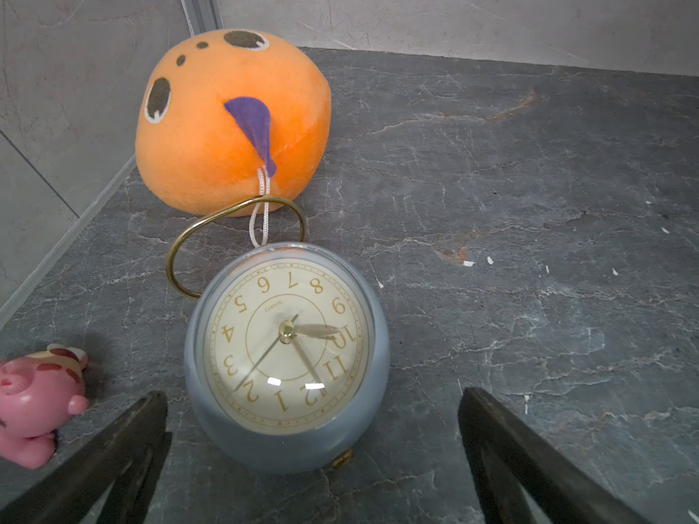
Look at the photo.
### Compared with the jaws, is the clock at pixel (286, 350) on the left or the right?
left

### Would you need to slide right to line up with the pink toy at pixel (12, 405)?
no

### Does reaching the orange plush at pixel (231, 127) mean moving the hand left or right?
left

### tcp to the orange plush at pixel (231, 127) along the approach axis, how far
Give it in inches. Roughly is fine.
4 inches

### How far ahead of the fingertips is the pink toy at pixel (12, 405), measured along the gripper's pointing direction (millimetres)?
19 millimetres

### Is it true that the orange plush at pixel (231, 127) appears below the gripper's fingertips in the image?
no

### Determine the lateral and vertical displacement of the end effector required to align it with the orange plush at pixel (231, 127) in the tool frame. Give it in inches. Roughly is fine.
left by 2 inches; up by 3 inches

